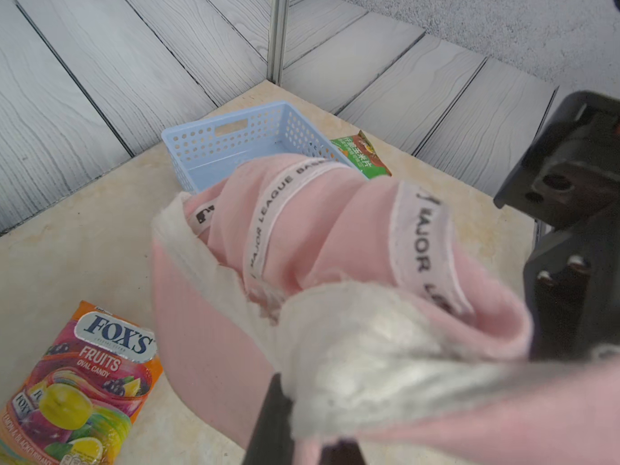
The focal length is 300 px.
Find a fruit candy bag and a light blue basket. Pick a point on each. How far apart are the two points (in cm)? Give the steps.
Fruit candy bag: at (75, 383), depth ~ 30.3 cm
Light blue basket: at (224, 144), depth ~ 56.6 cm
Gap across the image ~ 29.4 cm
Depth gap = 56.6 - 30.3 = 26.3 cm
Distance = sqrt(gap across the image**2 + depth gap**2) = sqrt(29.4**2 + 26.3**2) = 39.4 cm
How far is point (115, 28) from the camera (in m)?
0.44
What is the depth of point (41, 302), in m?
0.37
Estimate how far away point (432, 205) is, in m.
0.08
